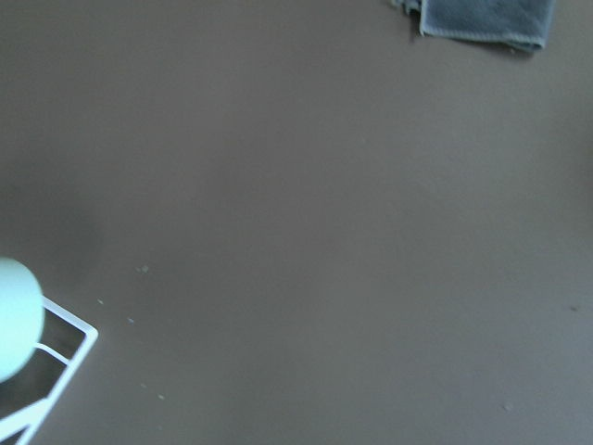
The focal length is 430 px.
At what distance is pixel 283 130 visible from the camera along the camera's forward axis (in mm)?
352

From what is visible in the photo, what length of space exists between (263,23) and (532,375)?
0.357 m

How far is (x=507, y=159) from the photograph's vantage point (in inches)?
13.74

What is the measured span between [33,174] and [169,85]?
0.132 metres

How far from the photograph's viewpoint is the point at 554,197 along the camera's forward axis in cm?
34.6

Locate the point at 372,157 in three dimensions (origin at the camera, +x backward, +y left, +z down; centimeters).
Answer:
(-35.0, -6.1, -5.2)

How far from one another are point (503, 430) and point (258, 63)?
0.350 meters

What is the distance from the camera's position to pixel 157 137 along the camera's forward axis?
35.2 centimetres

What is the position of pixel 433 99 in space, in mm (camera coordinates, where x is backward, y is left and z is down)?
(-355, -112, -101)

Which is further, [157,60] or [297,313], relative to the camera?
[157,60]

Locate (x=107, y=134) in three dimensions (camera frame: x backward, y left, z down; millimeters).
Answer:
(-352, 156, -71)

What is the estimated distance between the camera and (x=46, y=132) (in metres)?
0.352

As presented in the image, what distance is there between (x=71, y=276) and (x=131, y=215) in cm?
6.6

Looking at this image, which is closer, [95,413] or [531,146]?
[95,413]

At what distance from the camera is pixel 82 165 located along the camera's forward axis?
34.9 centimetres

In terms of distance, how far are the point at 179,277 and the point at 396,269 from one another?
17.2 centimetres

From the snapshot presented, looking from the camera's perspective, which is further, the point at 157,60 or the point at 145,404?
the point at 157,60

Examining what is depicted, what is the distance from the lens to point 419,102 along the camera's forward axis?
1.163 ft

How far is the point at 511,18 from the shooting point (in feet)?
1.156

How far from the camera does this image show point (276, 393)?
330 millimetres

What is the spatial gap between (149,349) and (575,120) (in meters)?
0.391
